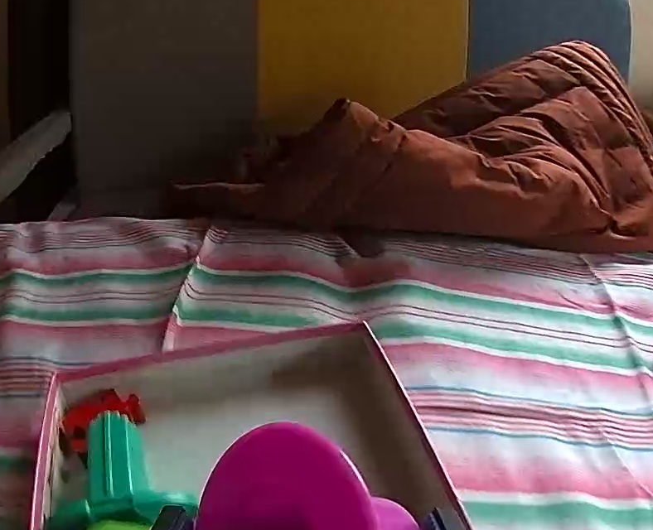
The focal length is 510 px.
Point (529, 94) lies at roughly 0.605 m from the camera.
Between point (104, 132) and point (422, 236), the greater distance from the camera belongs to point (104, 132).
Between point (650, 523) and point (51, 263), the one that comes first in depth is point (650, 523).
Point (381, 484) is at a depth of 0.234 m.
